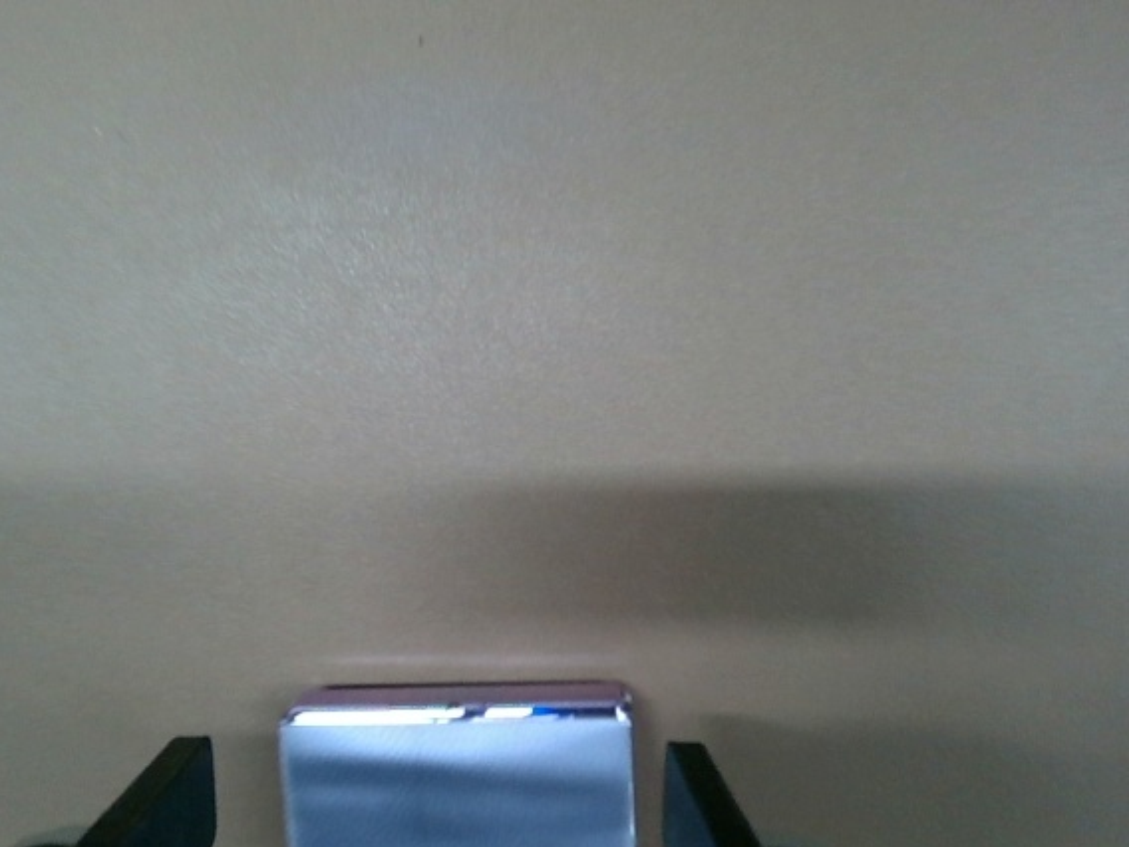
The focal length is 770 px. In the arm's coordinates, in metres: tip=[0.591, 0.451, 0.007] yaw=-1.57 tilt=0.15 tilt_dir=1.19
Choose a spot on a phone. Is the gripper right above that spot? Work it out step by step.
Phone: pixel (458, 824)
Spot straight below the gripper: (447, 760)
Error right in the picture ≈ 0.003 m
Error up in the picture ≈ -0.012 m
Picture right, in the arm's axes = (cos(yaw), sin(yaw)) = (cos(-1.57), sin(-1.57)) = (0.001, -1.000)
Picture up, in the arm's axes = (-sin(yaw), cos(yaw)) = (1.000, 0.001)
Move = error right × picture right + error up × picture up = 0.003 × (0.001, -1.000) + (-0.012) × (1.000, 0.001) = (-0.012, -0.003) m
Goal = tip + move = (0.591, 0.451) + (-0.012, -0.003) = (0.579, 0.448) m
Distance to move = √((-0.012)² + (-0.003)²) = 0.012 m
Lined up (within 0.02 m)? 0.012 < 0.02, so yes
